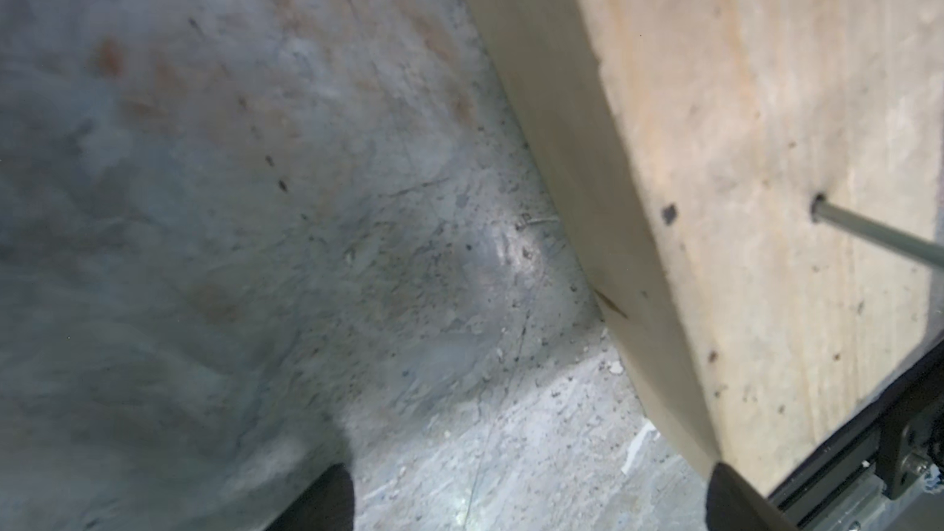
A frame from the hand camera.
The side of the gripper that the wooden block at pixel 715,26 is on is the right.
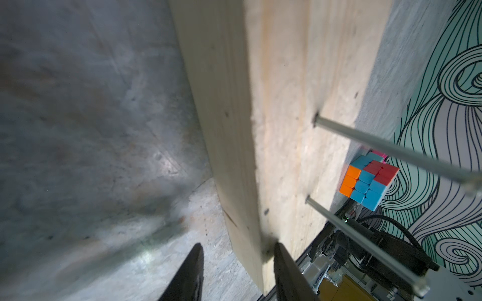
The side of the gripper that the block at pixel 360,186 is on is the right.
